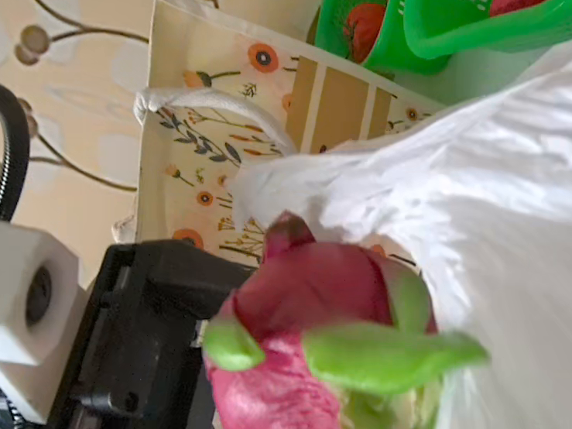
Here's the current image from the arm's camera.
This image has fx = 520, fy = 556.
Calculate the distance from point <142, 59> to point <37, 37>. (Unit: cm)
10.5cm.

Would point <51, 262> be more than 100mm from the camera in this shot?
Yes.

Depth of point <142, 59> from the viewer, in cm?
74.4cm.

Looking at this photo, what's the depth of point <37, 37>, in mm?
719mm.

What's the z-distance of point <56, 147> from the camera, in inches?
29.0in.

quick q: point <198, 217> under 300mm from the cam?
No.

